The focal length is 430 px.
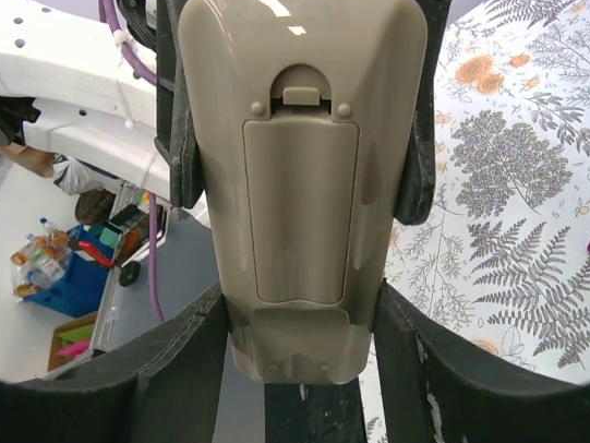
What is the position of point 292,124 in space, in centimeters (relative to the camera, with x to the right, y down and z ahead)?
(0.0, -2.0, 9.1)

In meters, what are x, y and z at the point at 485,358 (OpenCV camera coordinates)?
(0.037, 0.027, 0.082)

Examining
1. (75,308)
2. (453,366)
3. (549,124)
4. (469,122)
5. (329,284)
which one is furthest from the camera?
(75,308)

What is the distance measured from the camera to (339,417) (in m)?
0.40

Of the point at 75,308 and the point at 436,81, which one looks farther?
the point at 75,308

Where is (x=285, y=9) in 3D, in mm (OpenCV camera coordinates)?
(-2, -40, 82)

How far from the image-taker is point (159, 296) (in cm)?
75.0

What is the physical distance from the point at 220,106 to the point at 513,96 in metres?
0.47

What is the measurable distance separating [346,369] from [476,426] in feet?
0.29

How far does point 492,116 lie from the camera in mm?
471

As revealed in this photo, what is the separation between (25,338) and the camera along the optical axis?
84.39 inches

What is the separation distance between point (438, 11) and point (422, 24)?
5.7 centimetres

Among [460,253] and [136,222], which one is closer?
[460,253]

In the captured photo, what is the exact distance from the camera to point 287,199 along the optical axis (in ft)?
0.33

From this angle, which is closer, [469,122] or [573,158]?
[573,158]

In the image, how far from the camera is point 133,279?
2.760 ft

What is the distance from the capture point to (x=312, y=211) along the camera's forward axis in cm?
10.4

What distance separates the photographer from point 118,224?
1.05 meters

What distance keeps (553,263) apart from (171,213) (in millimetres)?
716

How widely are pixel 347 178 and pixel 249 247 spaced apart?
3.2 cm

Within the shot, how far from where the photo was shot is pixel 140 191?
99.0 centimetres

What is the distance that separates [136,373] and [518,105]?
1.612ft

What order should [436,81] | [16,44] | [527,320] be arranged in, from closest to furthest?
[16,44], [527,320], [436,81]
